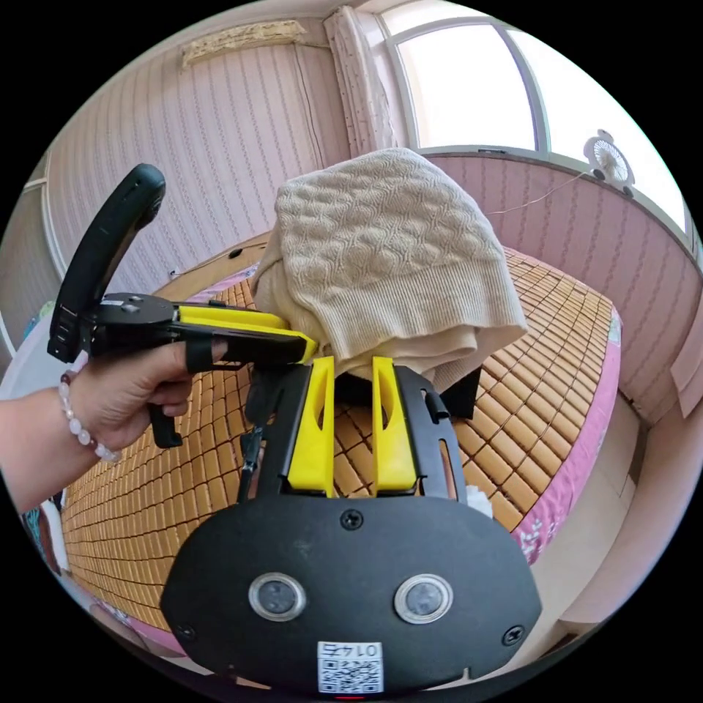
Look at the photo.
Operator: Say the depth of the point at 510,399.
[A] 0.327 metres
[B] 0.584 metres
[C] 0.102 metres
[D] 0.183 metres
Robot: [D] 0.183 metres
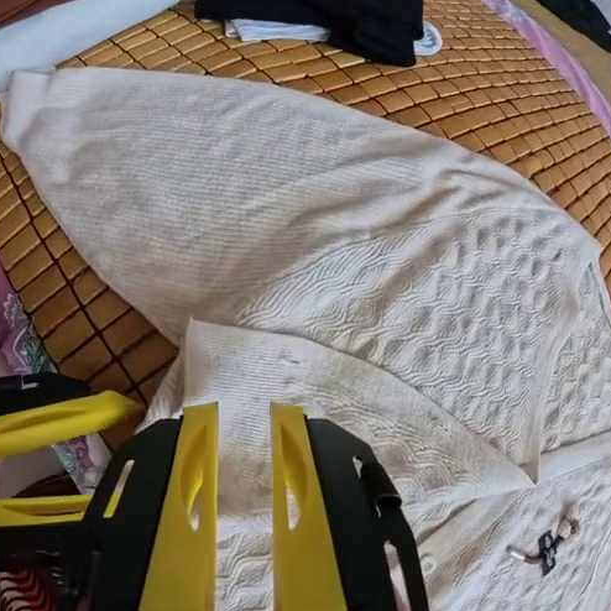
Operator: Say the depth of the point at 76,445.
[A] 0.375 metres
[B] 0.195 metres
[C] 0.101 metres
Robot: [B] 0.195 metres
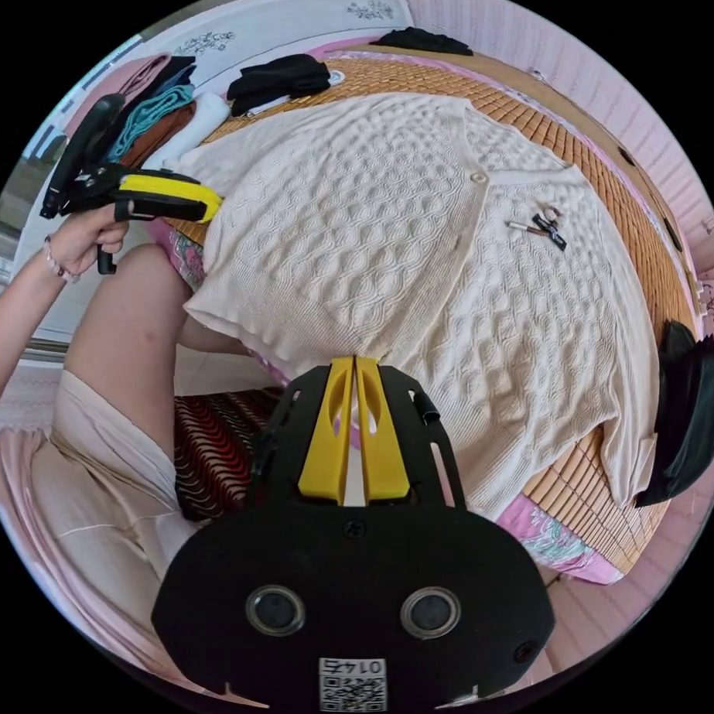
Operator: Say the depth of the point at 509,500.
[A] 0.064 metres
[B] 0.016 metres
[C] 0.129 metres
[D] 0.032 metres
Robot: [C] 0.129 metres
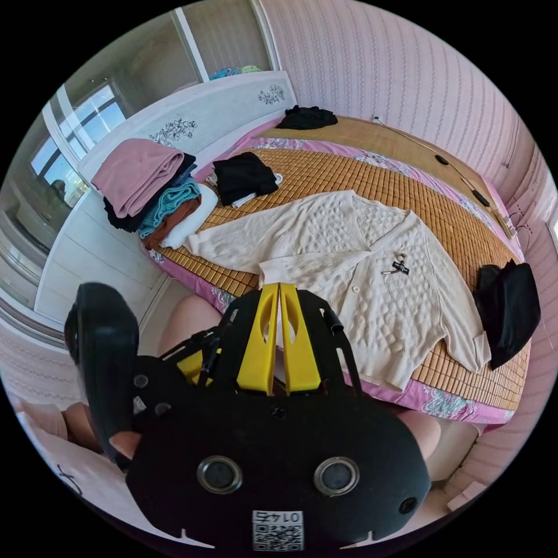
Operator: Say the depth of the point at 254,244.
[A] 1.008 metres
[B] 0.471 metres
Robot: [B] 0.471 metres
